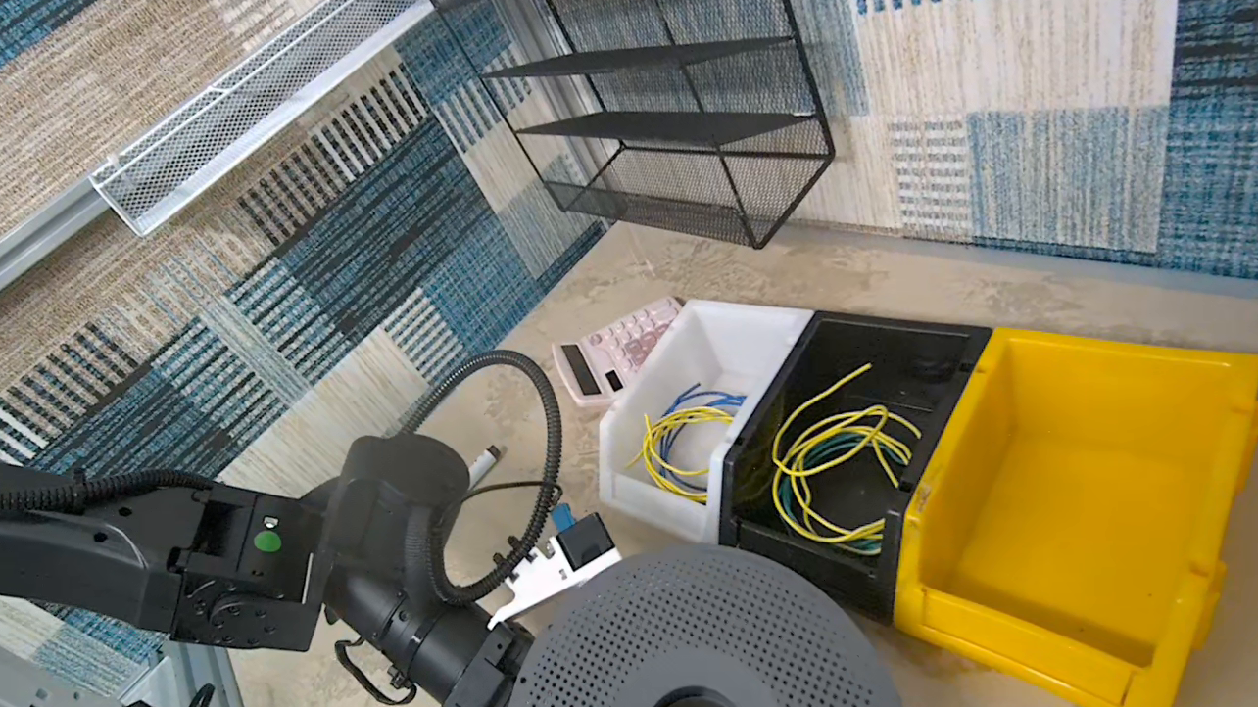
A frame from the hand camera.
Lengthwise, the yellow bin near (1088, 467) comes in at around 7 inches.
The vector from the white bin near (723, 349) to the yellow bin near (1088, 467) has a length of 11 inches.
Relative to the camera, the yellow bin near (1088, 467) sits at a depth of 16 inches.
